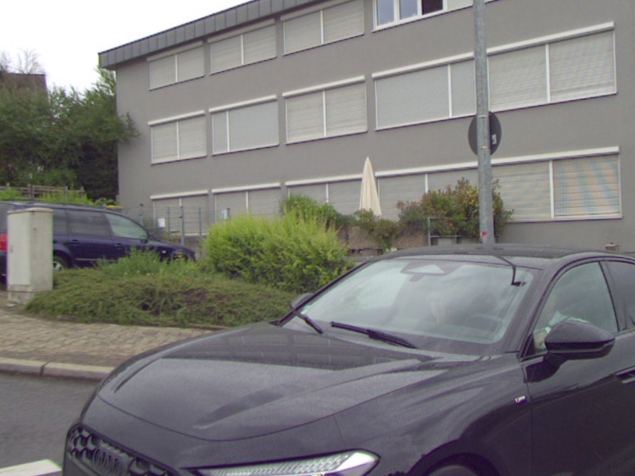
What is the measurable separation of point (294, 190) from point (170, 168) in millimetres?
7099

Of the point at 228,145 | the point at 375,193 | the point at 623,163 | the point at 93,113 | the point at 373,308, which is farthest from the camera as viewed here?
the point at 93,113

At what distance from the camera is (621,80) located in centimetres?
1903

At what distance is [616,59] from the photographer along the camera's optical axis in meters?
19.2

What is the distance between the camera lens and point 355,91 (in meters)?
24.3

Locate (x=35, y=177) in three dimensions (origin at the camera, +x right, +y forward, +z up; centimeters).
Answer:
(-1244, 3055, 256)

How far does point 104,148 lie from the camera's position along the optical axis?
111 ft

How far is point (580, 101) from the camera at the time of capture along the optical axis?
1967 centimetres

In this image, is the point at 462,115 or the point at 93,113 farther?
the point at 93,113

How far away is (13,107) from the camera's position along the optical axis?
29637mm

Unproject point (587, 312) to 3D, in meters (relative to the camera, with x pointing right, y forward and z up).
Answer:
(1.53, 4.11, -0.41)

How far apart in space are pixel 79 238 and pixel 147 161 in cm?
2002

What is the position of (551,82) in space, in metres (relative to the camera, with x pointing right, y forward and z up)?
(6.55, 20.17, 4.21)

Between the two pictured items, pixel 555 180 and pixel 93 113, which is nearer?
pixel 555 180

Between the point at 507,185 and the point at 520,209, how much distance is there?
0.84m

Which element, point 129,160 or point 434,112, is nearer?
point 434,112

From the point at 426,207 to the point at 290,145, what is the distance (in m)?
8.88

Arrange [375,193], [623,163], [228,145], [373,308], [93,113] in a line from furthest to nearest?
1. [93,113]
2. [228,145]
3. [375,193]
4. [623,163]
5. [373,308]

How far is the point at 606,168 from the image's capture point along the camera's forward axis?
63.4ft

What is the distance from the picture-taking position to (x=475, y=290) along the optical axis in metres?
4.75

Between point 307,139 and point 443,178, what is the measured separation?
567cm

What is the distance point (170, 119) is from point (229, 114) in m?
3.45

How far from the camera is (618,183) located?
1922 centimetres
